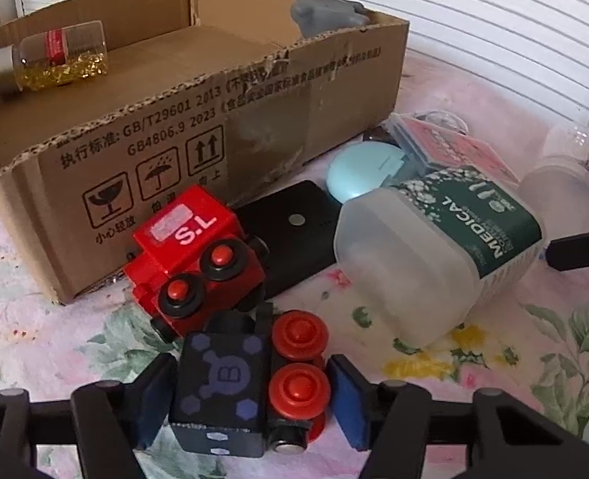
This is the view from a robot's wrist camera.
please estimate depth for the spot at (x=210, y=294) 15.6 centimetres.
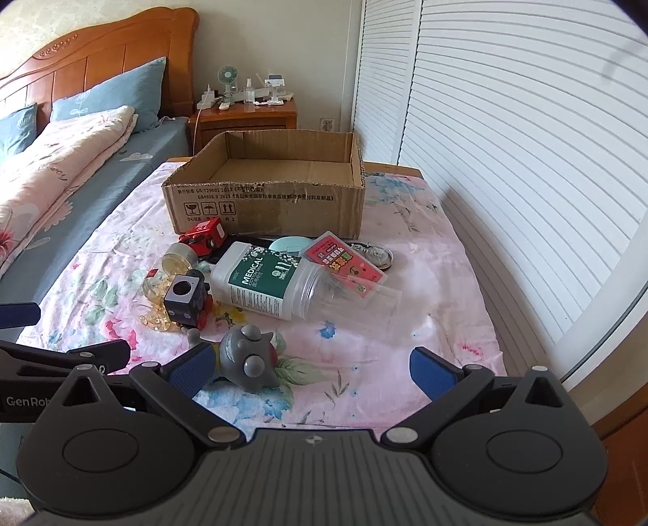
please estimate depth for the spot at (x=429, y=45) 57.8 centimetres.
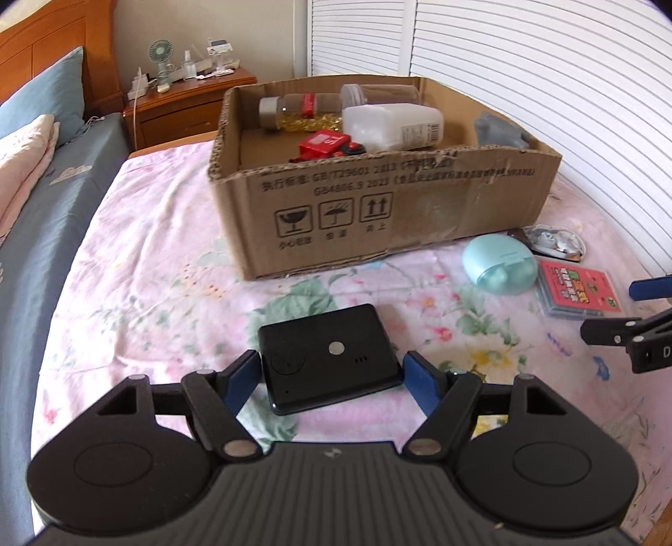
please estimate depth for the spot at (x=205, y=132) 94.2 centimetres.
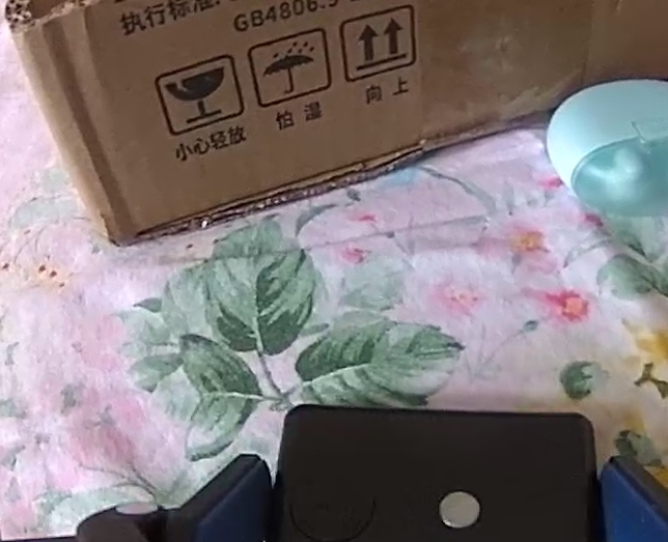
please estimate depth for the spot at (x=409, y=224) 21.3 centimetres.
